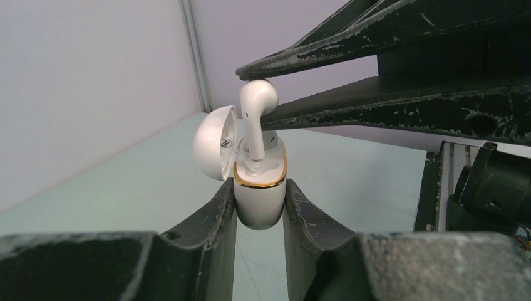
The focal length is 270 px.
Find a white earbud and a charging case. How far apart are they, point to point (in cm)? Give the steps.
White earbud: at (258, 96), depth ≈ 9.8 cm
Charging case: at (220, 157), depth ≈ 10.4 cm
Gap in the image plane ≈ 2.7 cm
Depth gap = 10.4 - 9.8 = 0.6 cm
Distance = sqrt(gap in the image plane^2 + depth gap^2) = sqrt(2.7^2 + 0.6^2) = 2.8 cm
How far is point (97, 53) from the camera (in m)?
0.625
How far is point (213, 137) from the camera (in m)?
0.106
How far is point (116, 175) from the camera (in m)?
0.621
